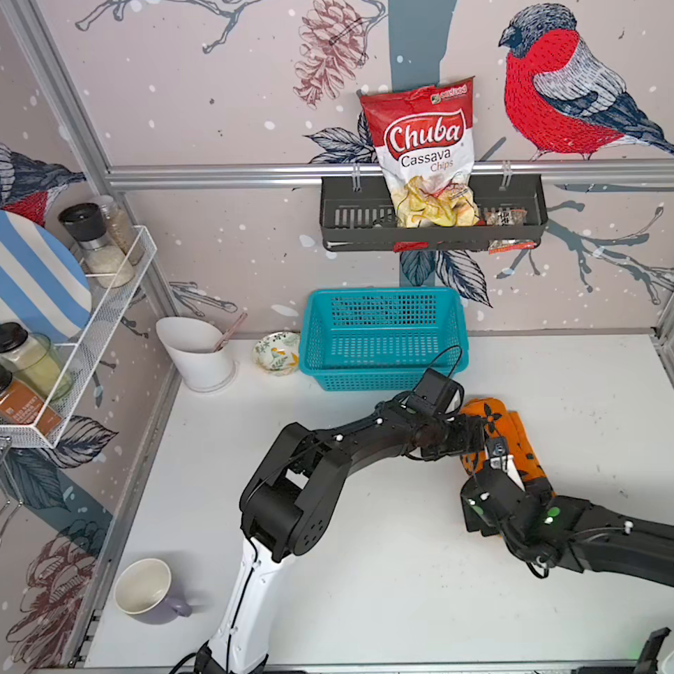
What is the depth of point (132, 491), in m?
1.039
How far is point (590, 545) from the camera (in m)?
0.568
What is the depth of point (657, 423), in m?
1.067
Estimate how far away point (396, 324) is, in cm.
123.8
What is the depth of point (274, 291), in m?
1.186
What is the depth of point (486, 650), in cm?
80.5
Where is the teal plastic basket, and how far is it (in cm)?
(352, 339), 123.5 cm
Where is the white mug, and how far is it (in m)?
(140, 594), 0.819 m
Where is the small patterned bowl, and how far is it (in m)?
(278, 354), 1.187 m
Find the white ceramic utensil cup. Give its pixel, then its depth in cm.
(198, 348), 110.8 cm
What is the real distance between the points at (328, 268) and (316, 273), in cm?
3.8
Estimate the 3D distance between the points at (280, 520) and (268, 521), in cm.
1.8
